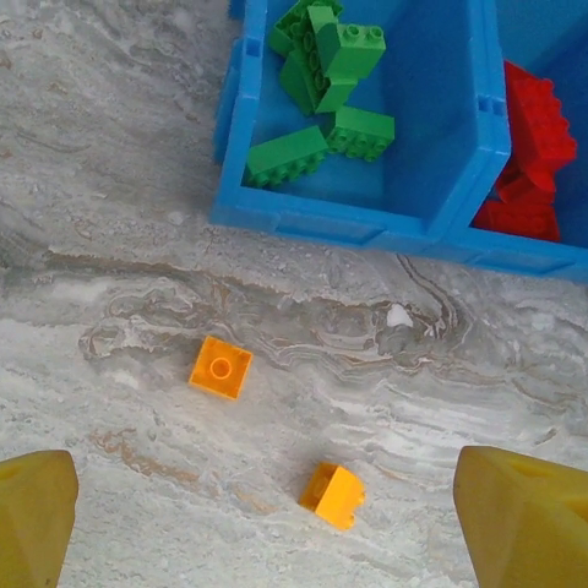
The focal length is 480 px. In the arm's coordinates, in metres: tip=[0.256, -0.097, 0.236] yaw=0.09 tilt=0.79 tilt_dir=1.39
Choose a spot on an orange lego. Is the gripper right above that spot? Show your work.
Orange lego: pixel (219, 373)
Where the gripper would land: (173, 455)
Offset right in the image ~ 0.025 m
Offset up in the image ~ 0.050 m
Image right, in the arm's axes = (cos(yaw), sin(yaw)) = (cos(0.09), sin(0.09)) = (0.996, 0.090)
Image up, in the arm's axes = (-sin(yaw), cos(yaw)) = (-0.090, 0.996)
Move = offset right * image right + offset up * image up = 0.025 * (0.996, 0.090) + 0.050 * (-0.090, 0.996) = (0.020, 0.052) m
Target = tip + move = (0.256, -0.097) + (0.020, 0.052) = (0.276, -0.045) m
Length of the move = sqrt(0.020**2 + 0.052**2) = 0.056 m
Lined up (within 0.02 m)? 0.056 >= 0.02, so no
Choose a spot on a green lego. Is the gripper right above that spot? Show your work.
Green lego: pixel (277, 162)
Where the gripper would land: (173, 455)
Offset right in the image ~ 0.057 m
Offset up in the image ~ 0.192 m
Image right, in the arm's axes = (cos(yaw), sin(yaw)) = (cos(0.09), sin(0.09)) = (0.996, 0.090)
Image up, in the arm's axes = (-sin(yaw), cos(yaw)) = (-0.090, 0.996)
Move = offset right * image right + offset up * image up = 0.057 * (0.996, 0.090) + 0.192 * (-0.090, 0.996) = (0.039, 0.196) m
Target = tip + move = (0.256, -0.097) + (0.039, 0.196) = (0.295, 0.099) m
Length of the move = sqrt(0.039**2 + 0.196**2) = 0.200 m
Lined up (within 0.02 m)? 0.200 >= 0.02, so no
